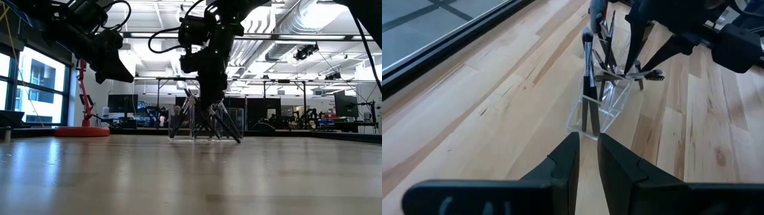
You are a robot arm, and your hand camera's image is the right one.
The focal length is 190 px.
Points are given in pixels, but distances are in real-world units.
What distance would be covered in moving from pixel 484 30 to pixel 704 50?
559 millimetres

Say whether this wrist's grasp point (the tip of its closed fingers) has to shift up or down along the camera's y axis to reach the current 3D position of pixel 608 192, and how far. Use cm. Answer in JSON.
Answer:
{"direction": "down", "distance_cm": 1.8}

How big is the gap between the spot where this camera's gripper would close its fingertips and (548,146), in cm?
16.1

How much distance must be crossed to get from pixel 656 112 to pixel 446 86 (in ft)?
1.122

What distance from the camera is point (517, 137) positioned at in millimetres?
257

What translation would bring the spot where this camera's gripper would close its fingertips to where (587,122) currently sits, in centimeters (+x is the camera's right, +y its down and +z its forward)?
(0.9, -0.1, 16.5)

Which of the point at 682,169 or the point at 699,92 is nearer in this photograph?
the point at 682,169

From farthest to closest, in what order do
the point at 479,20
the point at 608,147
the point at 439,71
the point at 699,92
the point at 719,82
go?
1. the point at 719,82
2. the point at 699,92
3. the point at 479,20
4. the point at 439,71
5. the point at 608,147

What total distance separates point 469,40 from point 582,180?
300 millimetres

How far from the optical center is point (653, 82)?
39.6cm

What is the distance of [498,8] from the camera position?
1.287 feet

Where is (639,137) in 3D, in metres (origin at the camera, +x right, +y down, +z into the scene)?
(0.102, 0.045, 0.306)

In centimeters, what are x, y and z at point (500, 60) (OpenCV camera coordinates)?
(-12.7, -8.4, 33.0)

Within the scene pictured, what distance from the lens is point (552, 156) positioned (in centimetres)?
7.4

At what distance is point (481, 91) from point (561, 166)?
0.853 feet

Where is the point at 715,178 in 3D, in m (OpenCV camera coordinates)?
(0.219, 0.106, 0.296)

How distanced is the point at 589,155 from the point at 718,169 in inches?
8.51

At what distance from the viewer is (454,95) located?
0.270m

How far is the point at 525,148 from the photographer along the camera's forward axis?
0.251m

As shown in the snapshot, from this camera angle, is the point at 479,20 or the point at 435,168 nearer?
the point at 435,168

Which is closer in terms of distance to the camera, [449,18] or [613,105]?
[613,105]

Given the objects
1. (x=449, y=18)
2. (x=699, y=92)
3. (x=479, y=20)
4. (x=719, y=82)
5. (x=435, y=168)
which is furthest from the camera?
(x=449, y=18)

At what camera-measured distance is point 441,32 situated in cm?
148.5

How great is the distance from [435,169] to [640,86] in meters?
0.345

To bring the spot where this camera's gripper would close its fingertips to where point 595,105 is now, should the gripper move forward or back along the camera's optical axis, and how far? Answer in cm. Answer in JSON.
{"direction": "forward", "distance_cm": 14.1}

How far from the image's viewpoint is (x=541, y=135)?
0.880 ft

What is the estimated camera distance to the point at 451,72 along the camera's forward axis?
0.291 metres
